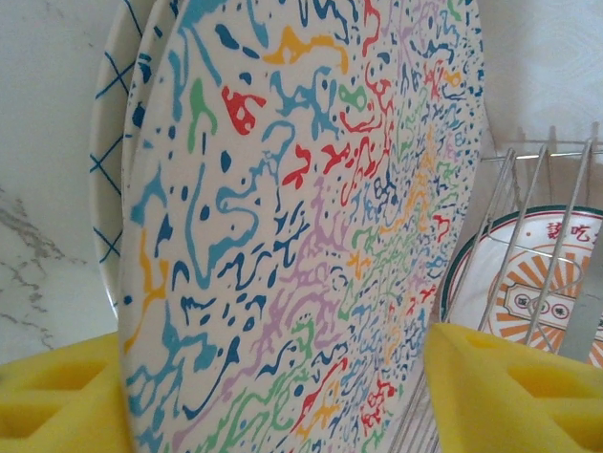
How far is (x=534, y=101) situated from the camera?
0.29 metres

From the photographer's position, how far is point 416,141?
0.19 m

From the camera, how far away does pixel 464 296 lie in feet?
0.96

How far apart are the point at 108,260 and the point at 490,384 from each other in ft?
0.31

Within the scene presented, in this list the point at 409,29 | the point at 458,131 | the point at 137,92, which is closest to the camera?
the point at 137,92

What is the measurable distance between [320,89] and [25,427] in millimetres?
100

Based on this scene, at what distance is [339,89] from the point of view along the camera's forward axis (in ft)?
0.38

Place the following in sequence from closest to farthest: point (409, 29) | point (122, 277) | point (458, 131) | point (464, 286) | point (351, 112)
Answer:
point (122, 277) → point (351, 112) → point (409, 29) → point (458, 131) → point (464, 286)

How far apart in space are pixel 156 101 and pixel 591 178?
1.234 feet

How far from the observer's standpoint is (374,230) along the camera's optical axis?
163 mm

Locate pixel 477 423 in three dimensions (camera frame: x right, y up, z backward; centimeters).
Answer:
(3.2, -3.6, -6.9)

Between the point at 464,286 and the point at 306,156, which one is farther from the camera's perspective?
the point at 464,286

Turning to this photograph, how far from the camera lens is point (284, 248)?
0.11m

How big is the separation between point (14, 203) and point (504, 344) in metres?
0.12

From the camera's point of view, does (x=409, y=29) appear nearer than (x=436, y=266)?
Yes

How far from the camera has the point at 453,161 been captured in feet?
0.82

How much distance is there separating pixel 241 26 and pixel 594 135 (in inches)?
12.49

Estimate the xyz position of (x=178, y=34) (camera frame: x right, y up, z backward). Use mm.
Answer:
(-22, 34, -65)

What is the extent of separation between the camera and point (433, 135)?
21.3 centimetres

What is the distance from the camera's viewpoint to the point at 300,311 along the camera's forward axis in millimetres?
122

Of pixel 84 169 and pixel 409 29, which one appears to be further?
pixel 409 29

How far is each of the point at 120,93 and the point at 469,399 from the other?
0.10 m

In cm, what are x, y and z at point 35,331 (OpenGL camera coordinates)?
(-7.5, -3.0, -10.5)
